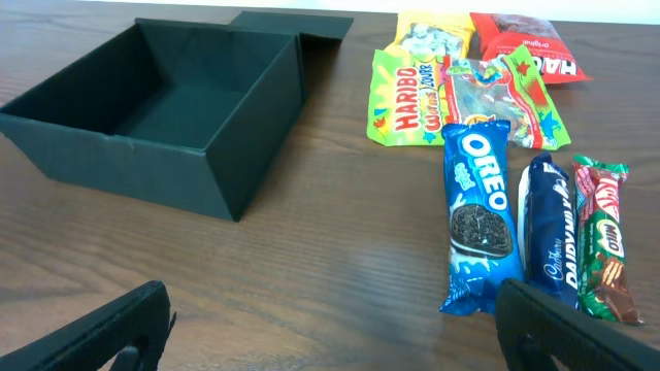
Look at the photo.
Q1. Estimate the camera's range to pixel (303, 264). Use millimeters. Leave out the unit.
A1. 249

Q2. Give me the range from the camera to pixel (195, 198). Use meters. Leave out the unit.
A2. 0.261

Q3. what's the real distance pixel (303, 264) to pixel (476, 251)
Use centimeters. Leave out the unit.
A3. 11.9

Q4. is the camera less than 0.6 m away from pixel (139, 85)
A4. yes

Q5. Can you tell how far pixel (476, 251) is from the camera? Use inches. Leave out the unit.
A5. 7.9

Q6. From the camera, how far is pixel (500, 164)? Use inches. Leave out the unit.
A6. 9.5

